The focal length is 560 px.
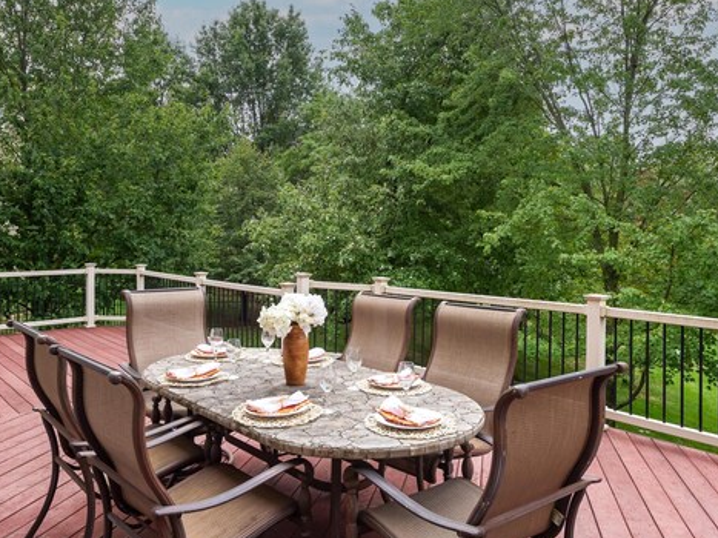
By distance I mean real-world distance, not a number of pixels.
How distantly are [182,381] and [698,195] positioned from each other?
7296mm

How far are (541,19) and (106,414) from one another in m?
8.44

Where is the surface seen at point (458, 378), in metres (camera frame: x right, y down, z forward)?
(0.55, 0.61, 3.15)

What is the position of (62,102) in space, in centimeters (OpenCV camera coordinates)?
(-554, -312, 1025)

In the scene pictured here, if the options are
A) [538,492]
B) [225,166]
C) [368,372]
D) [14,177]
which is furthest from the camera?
[225,166]

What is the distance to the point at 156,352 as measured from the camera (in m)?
3.65

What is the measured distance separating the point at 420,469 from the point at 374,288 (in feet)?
7.32

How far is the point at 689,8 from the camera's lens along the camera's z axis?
7.46 meters

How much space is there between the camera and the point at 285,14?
2191 centimetres

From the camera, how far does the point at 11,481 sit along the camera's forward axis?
3184 millimetres

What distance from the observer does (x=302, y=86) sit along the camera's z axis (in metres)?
22.1

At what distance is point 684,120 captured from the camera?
7.50 meters

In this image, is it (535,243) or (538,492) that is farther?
(535,243)

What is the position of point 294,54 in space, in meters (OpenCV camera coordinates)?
(-2.59, -8.59, 21.98)

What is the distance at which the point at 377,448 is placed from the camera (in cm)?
199

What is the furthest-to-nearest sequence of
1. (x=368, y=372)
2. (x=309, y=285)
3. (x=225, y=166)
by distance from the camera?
(x=225, y=166) → (x=309, y=285) → (x=368, y=372)

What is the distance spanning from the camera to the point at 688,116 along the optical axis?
7.47m

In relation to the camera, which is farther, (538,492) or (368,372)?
(368,372)

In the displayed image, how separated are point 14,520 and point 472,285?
26.7ft

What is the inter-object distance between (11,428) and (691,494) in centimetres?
436

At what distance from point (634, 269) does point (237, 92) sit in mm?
18244

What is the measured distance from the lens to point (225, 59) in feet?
71.4

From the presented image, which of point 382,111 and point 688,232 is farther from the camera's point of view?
point 382,111
